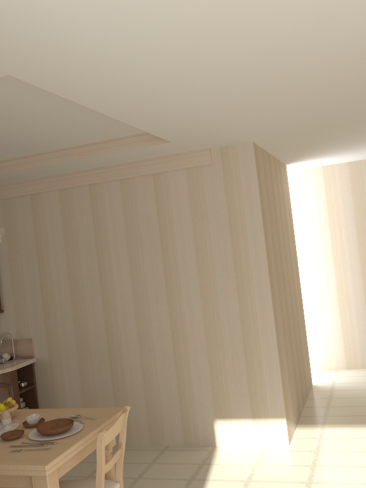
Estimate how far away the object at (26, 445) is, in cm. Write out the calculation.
Opposite edges: (9, 446), (48, 445)
Physical size ≈ 20.2 cm
Size in pixels = √((48 - 9)² + (446 - 445)²) = 39 px
Focal length ≈ 560 px
Depth = focal length · physical size / size in pixels = 560 · 20.2 / 39 = 290.1 cm
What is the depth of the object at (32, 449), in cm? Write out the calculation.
Opposite edges: (9, 451), (50, 448)
Physical size ≈ 20.6 cm
Size in pixels = √((50 - 9)² + (451 - 448)²) = 41 px
Depth = focal length · physical size / size in pixels = 560 · 20.6 / 41 = 281.4 cm
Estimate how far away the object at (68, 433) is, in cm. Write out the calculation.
Opposite edges: (28, 437), (83, 427)
Physical size ≈ 30.8 cm
Size in pixels = √((83 - 28)² + (437 - 427)²) = 56 px
Depth = focal length · physical size / size in pixels = 560 · 30.8 / 56 = 308.0 cm
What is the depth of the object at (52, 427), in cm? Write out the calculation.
Opposite edges: (36, 429), (73, 422)
Physical size ≈ 21.1 cm
Size in pixels = √((73 - 36)² + (429 - 422)²) = 38 px
Depth = focal length · physical size / size in pixels = 560 · 21.1 / 38 = 310.9 cm
